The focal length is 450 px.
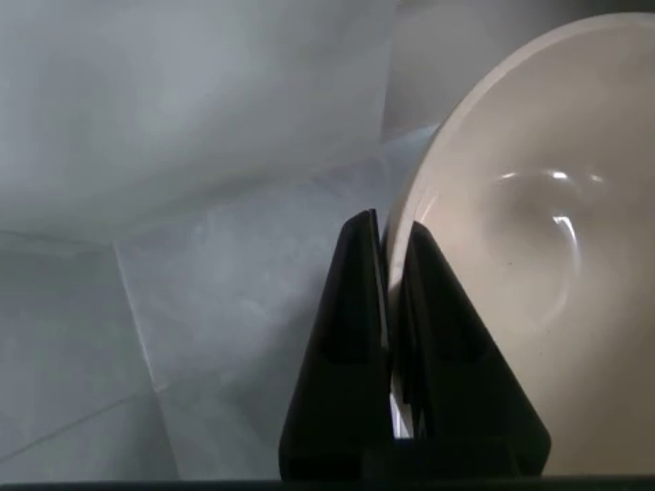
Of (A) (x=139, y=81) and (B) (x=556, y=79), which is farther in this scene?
(A) (x=139, y=81)

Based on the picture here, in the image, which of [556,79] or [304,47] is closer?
[556,79]

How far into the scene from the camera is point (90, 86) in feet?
0.844

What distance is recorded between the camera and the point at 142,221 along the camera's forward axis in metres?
0.561

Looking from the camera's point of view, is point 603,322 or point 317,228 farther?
point 317,228

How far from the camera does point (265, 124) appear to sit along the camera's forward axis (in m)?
0.389

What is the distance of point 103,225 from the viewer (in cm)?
53.0

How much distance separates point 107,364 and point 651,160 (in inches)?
25.33

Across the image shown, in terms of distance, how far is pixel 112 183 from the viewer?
0.408 meters

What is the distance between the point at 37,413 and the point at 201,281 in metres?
0.275

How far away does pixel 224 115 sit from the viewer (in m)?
0.347

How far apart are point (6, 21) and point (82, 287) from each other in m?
0.482

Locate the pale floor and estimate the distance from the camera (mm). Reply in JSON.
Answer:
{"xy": [231, 314], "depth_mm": 690}

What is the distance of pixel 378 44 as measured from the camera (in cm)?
31.4

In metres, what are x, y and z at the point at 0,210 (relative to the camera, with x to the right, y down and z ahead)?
(-0.277, -0.029, 0.391)

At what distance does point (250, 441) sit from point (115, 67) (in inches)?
23.19

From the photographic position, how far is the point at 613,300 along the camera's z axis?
6.17 inches

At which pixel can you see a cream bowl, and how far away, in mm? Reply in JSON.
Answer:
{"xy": [599, 246], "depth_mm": 158}

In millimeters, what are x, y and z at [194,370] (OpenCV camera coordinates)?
(-202, 190, 685)
